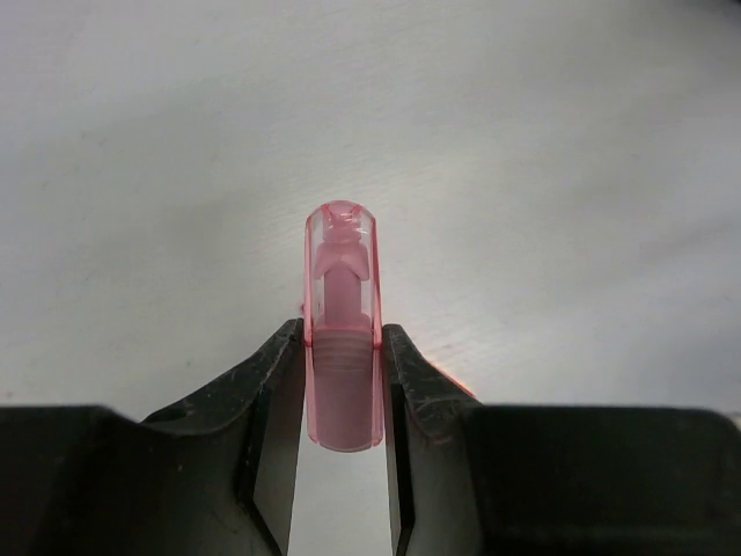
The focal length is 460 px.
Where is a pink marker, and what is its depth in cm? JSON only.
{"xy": [343, 292], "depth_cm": 13.4}
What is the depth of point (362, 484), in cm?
26.8
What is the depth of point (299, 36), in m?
0.27
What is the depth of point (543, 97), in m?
0.29
